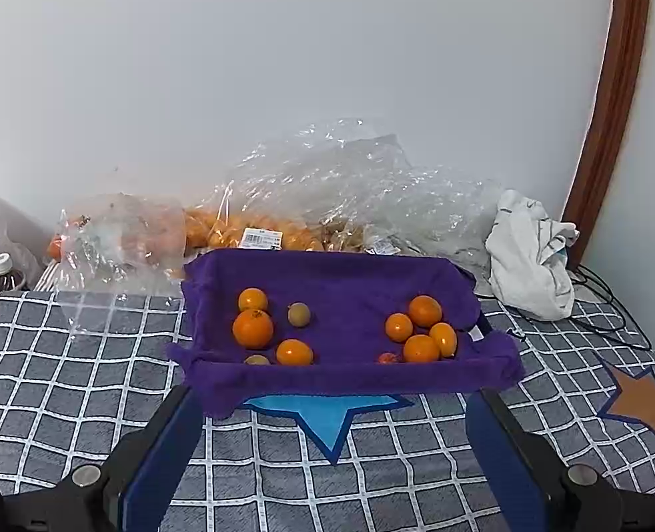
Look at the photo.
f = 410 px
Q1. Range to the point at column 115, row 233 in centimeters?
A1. Seen from the camera, the point at column 115, row 233 lies at a depth of 47.8 centimeters.

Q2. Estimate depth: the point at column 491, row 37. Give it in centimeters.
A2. The point at column 491, row 37 sits 57.1 centimeters from the camera.

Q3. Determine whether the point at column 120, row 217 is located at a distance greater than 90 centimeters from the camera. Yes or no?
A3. no

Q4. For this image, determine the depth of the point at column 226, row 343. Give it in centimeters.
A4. The depth of the point at column 226, row 343 is 41.3 centimeters.

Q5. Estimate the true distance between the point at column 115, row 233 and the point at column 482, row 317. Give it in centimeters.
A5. Taking depth into account, the point at column 115, row 233 and the point at column 482, row 317 are 47.6 centimeters apart.

